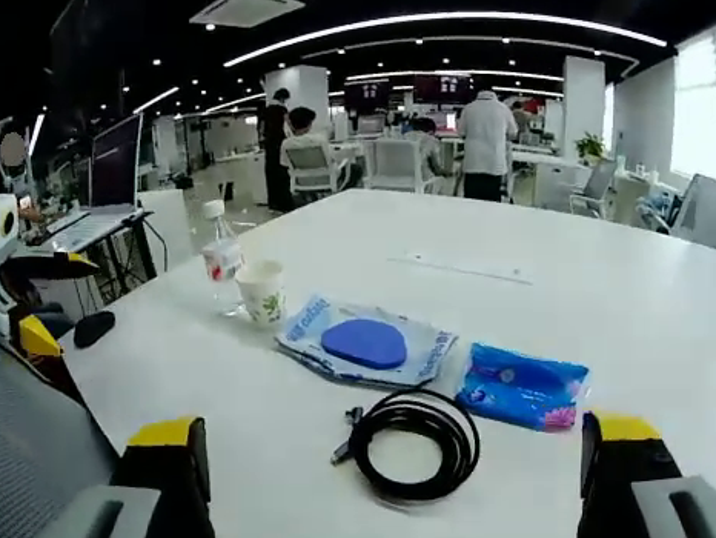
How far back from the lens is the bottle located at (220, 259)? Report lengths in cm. 45.5 centimeters
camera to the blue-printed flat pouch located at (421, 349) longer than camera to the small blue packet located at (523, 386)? yes
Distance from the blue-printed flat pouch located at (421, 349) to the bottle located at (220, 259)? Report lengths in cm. 31.3 centimeters
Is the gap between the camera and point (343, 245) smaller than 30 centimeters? no
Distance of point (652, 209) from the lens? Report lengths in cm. 184.2 centimeters
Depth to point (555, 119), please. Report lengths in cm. 453.9 centimeters
